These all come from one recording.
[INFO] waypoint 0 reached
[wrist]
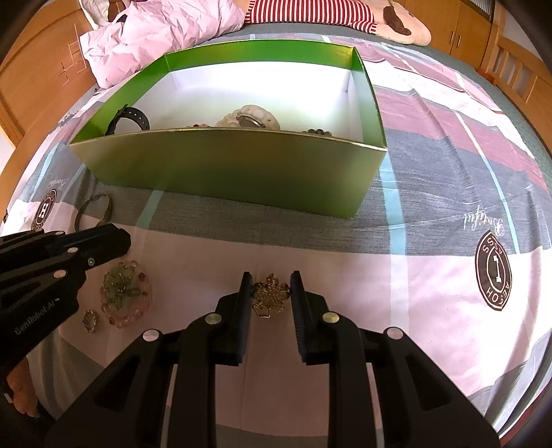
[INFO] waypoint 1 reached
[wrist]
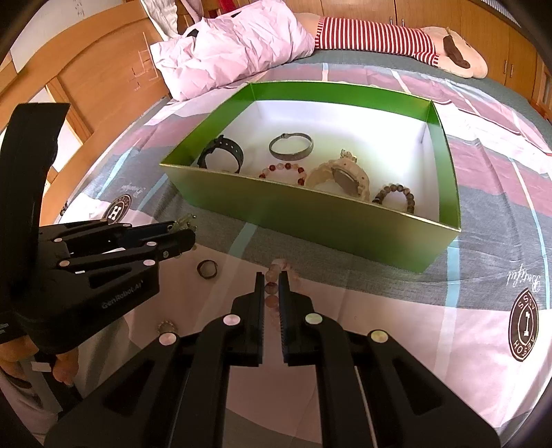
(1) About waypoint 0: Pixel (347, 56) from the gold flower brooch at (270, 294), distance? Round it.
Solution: It's about 0.27 metres.
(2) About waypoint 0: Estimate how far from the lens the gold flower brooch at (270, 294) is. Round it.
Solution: The camera is 0.12 metres from the gold flower brooch at (270, 294).
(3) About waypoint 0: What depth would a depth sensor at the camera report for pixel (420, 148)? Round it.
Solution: Estimated at 0.19 metres.
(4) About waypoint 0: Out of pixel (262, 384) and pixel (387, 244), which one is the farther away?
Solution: Pixel (387, 244) sits farther back.
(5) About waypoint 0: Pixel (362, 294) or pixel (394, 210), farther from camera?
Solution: Pixel (394, 210), by depth.
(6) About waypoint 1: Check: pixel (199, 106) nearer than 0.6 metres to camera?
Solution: yes
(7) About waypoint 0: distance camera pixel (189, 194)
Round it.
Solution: Around 0.17 metres.
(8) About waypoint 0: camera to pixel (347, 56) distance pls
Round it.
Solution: Somewhere near 0.19 metres.
